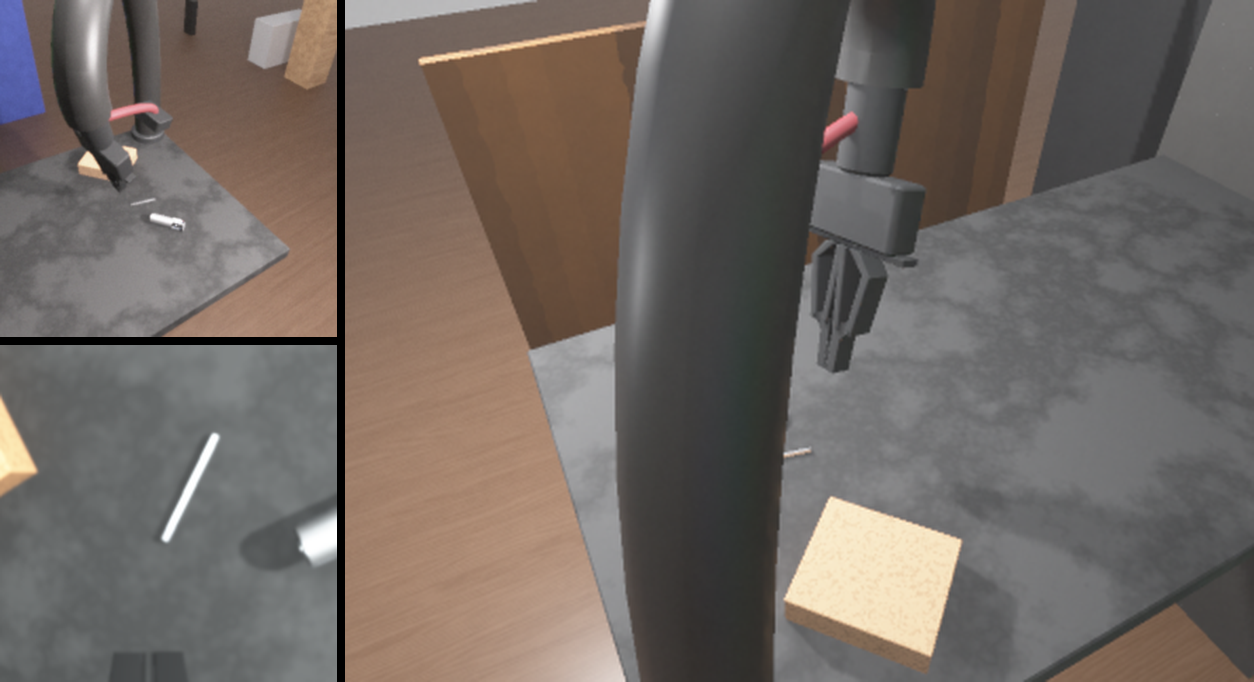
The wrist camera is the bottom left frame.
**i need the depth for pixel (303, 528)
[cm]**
19.6 cm

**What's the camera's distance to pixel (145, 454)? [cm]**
22.0 cm

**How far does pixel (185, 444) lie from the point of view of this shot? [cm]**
21.7 cm

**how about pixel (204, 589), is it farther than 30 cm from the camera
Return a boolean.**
False

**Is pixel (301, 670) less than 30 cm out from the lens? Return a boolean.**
True

